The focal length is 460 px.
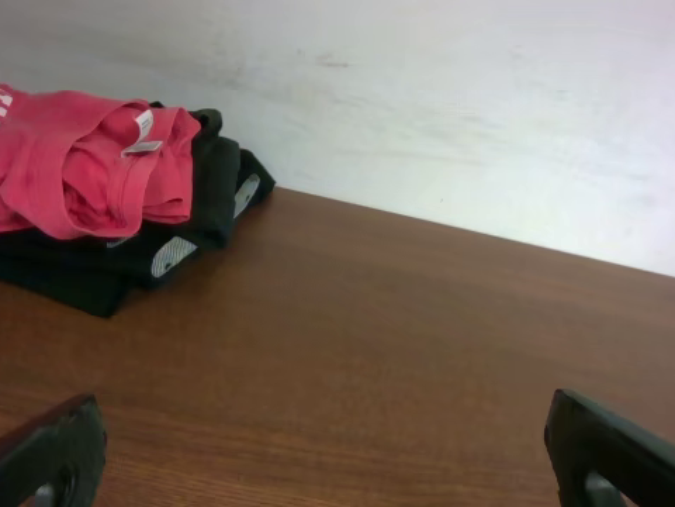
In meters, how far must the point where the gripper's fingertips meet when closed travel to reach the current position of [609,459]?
0.052

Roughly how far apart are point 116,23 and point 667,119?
2.234 ft

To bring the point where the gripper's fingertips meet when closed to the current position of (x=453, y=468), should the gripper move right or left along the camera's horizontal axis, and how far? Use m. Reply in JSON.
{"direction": "right", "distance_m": 0.078}

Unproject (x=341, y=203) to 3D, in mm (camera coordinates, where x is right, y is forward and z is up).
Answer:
(4, 628, 68)

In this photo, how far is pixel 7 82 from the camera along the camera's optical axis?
1.894 ft

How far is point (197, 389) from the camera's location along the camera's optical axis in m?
0.305

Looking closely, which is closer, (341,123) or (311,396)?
(311,396)

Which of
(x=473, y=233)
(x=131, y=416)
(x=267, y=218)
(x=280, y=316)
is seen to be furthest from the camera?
(x=473, y=233)

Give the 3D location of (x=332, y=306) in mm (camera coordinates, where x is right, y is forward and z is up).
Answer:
(-5, 421, -49)

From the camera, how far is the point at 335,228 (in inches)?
21.90

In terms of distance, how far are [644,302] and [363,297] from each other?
38.8cm

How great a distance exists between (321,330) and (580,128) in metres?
0.431

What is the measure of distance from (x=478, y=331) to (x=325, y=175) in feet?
0.973

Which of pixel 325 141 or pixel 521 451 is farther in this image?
pixel 325 141

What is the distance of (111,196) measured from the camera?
32.8cm

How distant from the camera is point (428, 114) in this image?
574mm

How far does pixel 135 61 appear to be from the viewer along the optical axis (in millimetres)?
558

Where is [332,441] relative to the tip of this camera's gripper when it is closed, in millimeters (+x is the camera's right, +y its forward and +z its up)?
(-1, 199, -88)

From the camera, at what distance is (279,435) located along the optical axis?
28.8cm

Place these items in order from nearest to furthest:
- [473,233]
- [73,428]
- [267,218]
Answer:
1. [73,428]
2. [267,218]
3. [473,233]

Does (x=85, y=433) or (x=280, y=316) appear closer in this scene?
(x=85, y=433)

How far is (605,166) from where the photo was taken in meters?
0.597

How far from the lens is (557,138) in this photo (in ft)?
1.910

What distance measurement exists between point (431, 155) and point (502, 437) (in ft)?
1.229

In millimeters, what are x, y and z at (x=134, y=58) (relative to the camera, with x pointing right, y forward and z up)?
(-251, 556, 240)

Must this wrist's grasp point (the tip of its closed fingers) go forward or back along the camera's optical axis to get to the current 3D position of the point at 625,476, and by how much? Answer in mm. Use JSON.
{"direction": "back", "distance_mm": 23}

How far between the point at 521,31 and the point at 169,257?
0.460 m
